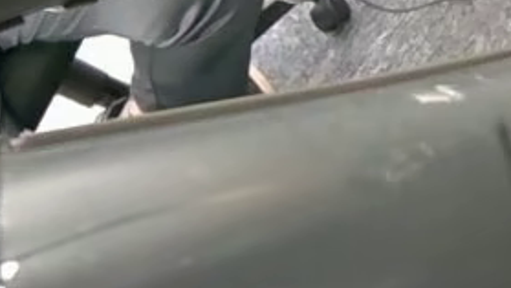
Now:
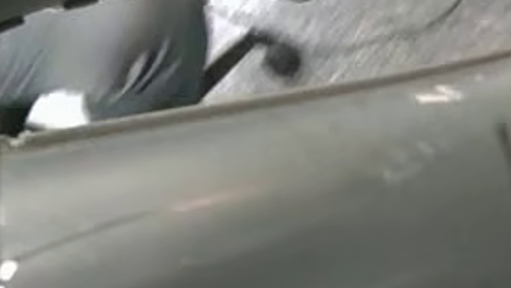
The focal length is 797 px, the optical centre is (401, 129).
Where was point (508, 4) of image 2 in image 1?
out of view
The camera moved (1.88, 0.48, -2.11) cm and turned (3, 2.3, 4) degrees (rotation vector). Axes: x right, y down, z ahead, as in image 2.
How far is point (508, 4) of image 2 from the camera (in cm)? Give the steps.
In image 1: out of view, so can't triangulate
Depth by eye ≈ 95.8 cm
